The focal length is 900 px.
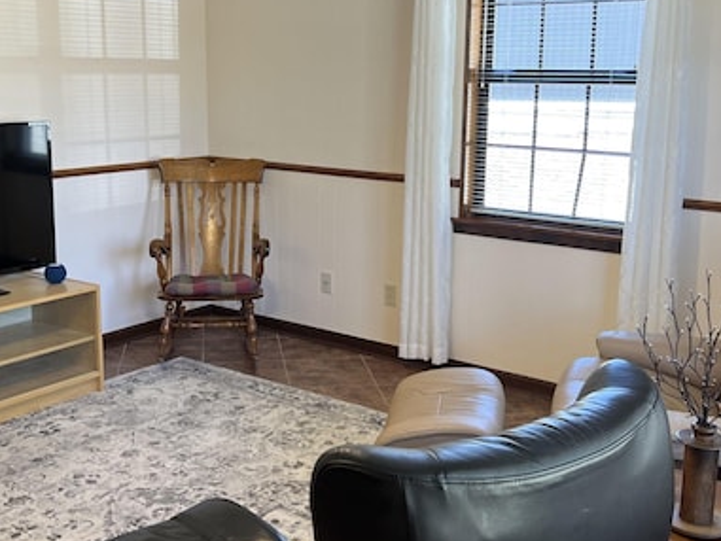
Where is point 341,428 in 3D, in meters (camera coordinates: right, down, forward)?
(-0.08, 0.69, 3.92)

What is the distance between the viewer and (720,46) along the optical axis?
146 inches

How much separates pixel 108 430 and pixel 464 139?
219cm

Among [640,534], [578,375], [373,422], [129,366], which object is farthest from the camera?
[129,366]

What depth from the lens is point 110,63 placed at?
4.82 meters

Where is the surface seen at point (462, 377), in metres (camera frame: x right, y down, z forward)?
(0.36, 0.37, 3.17)

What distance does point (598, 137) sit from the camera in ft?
13.6

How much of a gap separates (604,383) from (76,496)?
7.84 ft

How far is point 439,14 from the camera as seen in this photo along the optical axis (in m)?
4.31

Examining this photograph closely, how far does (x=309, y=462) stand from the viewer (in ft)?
11.8

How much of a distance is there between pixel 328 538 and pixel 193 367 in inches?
146

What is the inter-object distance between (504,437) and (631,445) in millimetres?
201

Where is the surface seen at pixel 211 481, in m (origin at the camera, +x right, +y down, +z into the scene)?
(-0.57, 0.80, 3.40)

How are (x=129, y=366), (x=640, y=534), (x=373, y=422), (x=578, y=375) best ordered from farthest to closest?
(x=129, y=366)
(x=373, y=422)
(x=578, y=375)
(x=640, y=534)

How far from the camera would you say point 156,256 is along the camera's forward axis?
4.75 meters

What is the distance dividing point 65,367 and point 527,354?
7.41ft

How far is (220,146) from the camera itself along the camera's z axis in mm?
5469

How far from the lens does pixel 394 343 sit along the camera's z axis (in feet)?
16.3

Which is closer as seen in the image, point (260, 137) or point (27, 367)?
point (27, 367)

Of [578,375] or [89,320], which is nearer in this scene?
[578,375]

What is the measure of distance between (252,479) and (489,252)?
175 centimetres

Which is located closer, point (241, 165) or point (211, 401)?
point (211, 401)

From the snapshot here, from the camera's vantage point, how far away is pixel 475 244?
4543 millimetres
